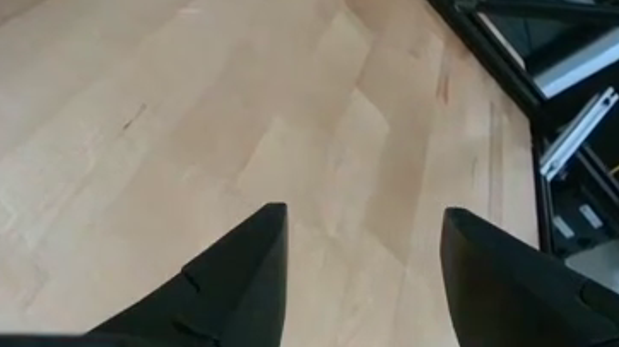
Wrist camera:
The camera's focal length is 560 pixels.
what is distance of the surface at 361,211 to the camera The surface at 361,211 sits about 0.384m away.
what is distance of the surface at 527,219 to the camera The surface at 527,219 sits about 0.574m away.
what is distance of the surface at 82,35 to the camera The surface at 82,35 sits about 0.285m away.
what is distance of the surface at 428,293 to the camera The surface at 428,293 sits about 0.395m away.
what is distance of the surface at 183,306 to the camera The surface at 183,306 sits about 0.067m away.
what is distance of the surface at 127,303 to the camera The surface at 127,303 sits about 0.240m away.
